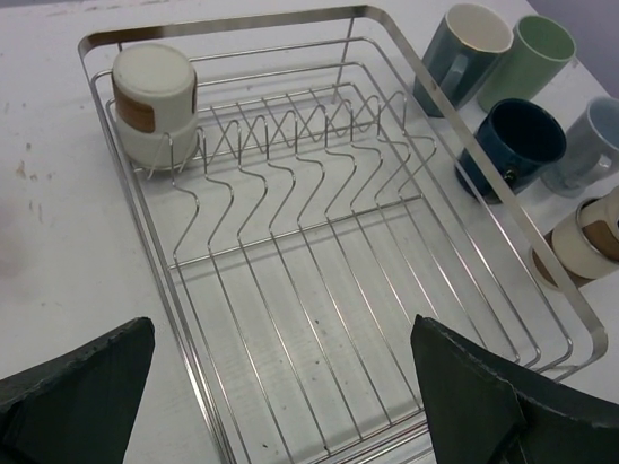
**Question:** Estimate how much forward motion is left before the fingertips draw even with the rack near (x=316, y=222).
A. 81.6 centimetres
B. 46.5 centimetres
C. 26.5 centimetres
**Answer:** C

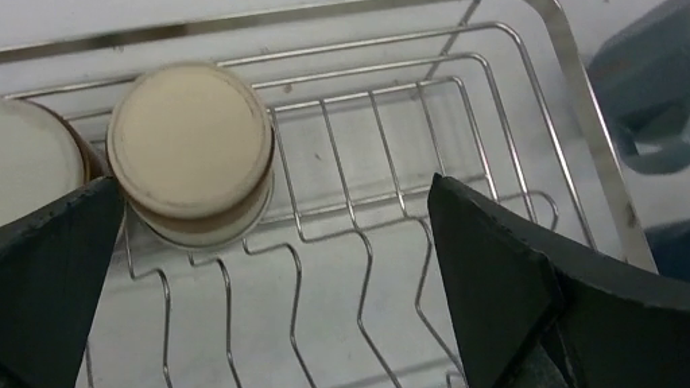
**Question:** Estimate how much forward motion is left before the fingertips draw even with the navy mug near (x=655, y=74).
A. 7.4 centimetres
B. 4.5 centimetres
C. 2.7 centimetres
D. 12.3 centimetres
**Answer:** D

